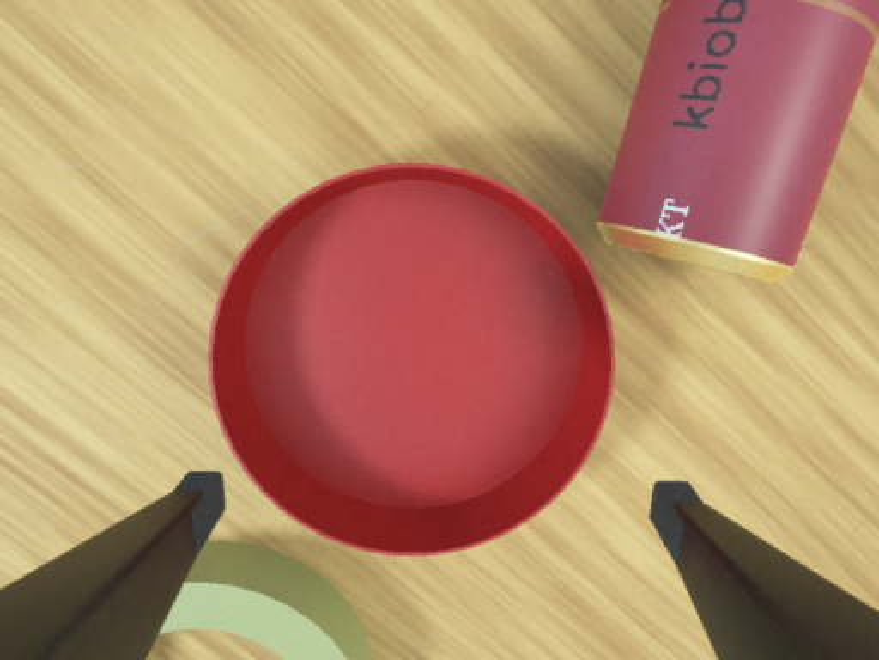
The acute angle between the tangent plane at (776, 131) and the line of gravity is 89 degrees.
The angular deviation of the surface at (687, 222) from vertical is 62 degrees.
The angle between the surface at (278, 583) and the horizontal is 90 degrees.
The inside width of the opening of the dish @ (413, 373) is 0.12 m.
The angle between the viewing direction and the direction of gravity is 12 degrees.
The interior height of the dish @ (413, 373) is 0.02 m.
